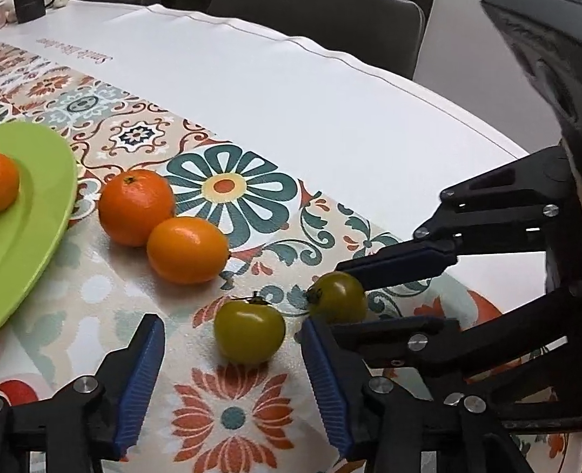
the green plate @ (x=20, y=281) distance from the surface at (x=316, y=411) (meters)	0.147
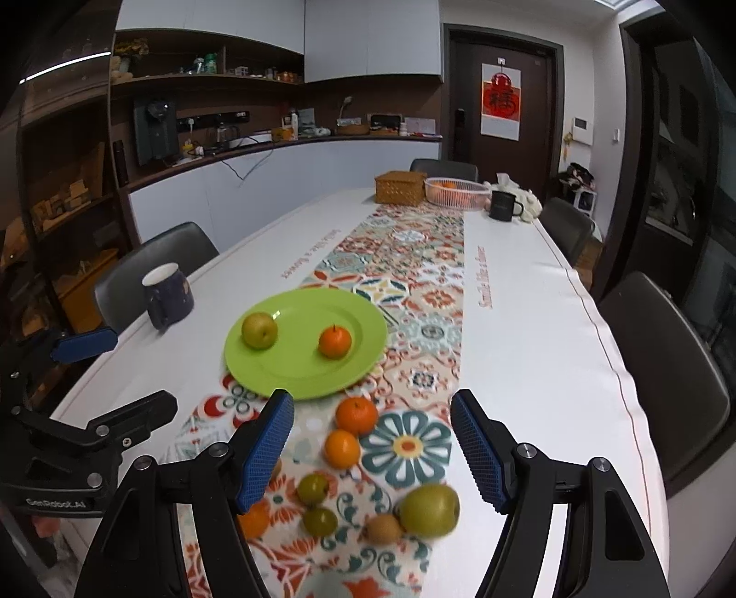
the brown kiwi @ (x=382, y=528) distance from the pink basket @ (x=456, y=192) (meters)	0.963
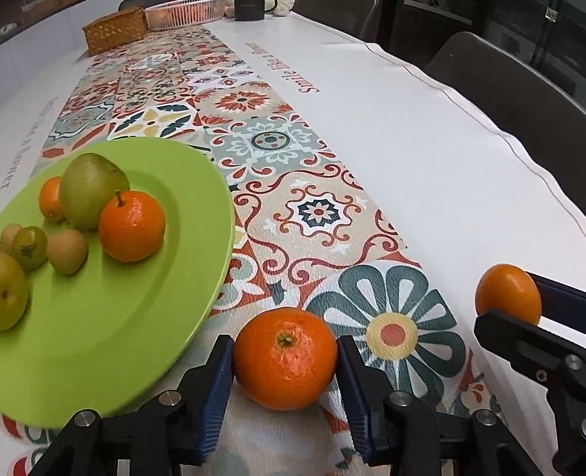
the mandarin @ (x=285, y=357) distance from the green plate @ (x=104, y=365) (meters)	0.089
